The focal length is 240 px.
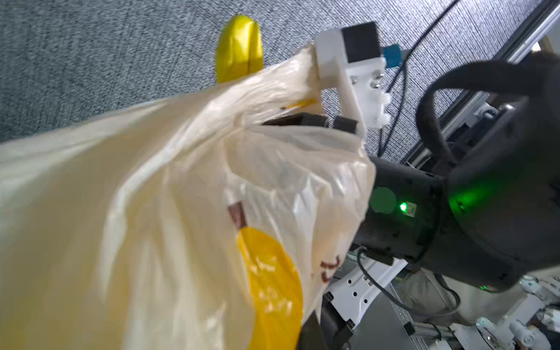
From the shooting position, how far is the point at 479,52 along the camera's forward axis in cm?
54.0

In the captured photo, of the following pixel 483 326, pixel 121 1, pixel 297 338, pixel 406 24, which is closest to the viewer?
pixel 297 338

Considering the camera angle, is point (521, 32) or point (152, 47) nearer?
point (152, 47)

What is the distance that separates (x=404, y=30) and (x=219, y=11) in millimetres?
372

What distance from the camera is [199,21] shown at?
0.408 meters

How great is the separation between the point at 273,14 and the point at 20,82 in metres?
0.423

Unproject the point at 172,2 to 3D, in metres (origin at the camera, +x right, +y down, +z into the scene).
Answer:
(-0.169, -0.257, 0.388)

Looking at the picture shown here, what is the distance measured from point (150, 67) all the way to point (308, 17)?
297 millimetres

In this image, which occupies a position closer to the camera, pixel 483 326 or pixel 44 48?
pixel 44 48

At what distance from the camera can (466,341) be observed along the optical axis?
0.781 metres

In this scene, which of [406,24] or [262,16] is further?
[406,24]

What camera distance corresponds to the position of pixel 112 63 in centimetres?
41.6

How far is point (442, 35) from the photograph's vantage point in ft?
1.648

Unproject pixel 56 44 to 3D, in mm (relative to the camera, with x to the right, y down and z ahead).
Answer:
(-344, -190, 389)

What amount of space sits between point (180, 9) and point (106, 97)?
0.197 m

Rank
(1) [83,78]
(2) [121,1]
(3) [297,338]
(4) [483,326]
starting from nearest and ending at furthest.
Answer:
1. (3) [297,338]
2. (2) [121,1]
3. (1) [83,78]
4. (4) [483,326]

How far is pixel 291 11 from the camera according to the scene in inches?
16.80

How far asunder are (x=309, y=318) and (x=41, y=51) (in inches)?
21.29

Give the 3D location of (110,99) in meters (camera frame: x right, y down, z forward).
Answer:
(-0.301, -0.126, 0.445)

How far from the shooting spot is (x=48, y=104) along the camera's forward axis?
1.411ft

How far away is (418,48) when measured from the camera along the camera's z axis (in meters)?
0.509

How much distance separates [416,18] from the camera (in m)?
0.474
